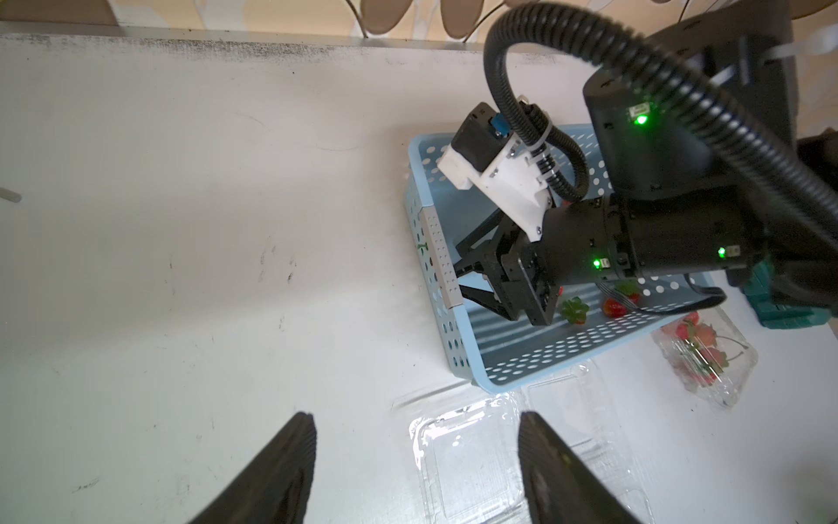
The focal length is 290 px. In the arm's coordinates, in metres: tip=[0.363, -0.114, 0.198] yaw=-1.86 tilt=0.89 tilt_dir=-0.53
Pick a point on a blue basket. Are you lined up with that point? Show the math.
Blue basket: at (502, 353)
Spot straight below the gripper: (359, 401)
Error right in the picture ≈ 0.142 m
Error up in the picture ≈ 0.040 m
Picture right, in the arm's axes = (cos(yaw), sin(yaw)) = (cos(-1.86), sin(-1.86)) = (-0.285, -0.958)
Picture up, in the arm's axes = (-sin(yaw), cos(yaw)) = (0.958, -0.285)
Move = error right · picture right + error up · picture up = 0.142 · (-0.285, -0.958) + 0.040 · (0.958, -0.285) = (-0.002, -0.147) m
New position = tip + move = (0.363, -0.114) + (-0.002, -0.147) = (0.361, -0.261) m
Distance to move = √((-0.002)² + (-0.147)²) = 0.147 m
Lined up (within 0.02 m)? 0.147 ≥ 0.02, so no
